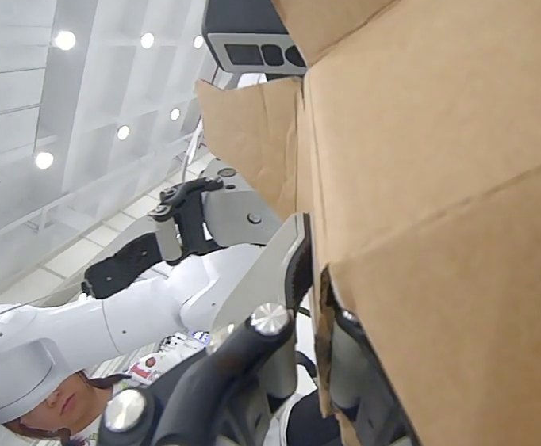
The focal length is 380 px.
Depth-wise, of the surface at (34,173) and the surface at (186,411), the nearer is the surface at (186,411).
Depth-wise, the surface at (136,98) exceeds the surface at (210,414) by 542.6 centimetres.
In camera coordinates, the surface at (190,397) has a depth of 7.1 centimetres.
Out of the surface at (109,174) and the surface at (148,405), the one further from the camera is the surface at (109,174).
Going straight from the surface at (186,411) to the surface at (190,397) covers 0.3 centimetres.
As the crow flies, the surface at (109,174) to the surface at (136,98) is 118.3 centimetres.
